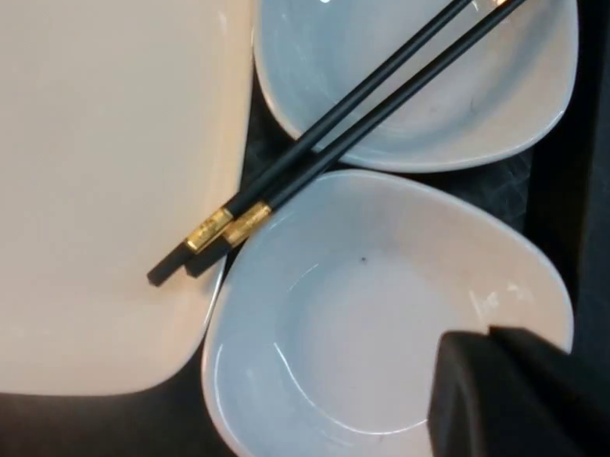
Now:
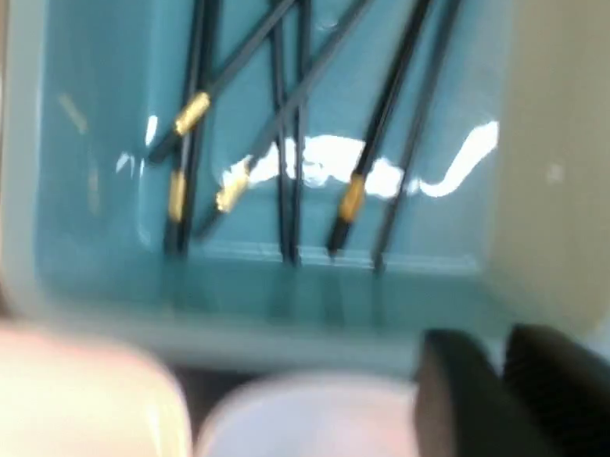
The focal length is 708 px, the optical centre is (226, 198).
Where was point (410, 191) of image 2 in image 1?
out of view
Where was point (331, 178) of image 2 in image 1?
out of view
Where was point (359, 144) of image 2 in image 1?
out of view
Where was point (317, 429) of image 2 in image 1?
[376, 8]
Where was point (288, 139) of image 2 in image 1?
out of view
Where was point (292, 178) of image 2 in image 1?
out of view
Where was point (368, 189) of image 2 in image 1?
out of view
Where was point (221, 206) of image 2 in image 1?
out of view
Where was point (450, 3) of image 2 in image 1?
out of view
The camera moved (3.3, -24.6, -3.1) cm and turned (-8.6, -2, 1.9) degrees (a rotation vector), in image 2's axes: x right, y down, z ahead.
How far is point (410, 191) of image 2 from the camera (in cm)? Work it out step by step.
In image 1: out of view, so can't triangulate
Depth ~ 33.1 cm
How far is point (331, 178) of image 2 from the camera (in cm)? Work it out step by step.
In image 1: out of view, so can't triangulate
Depth ~ 33.3 cm
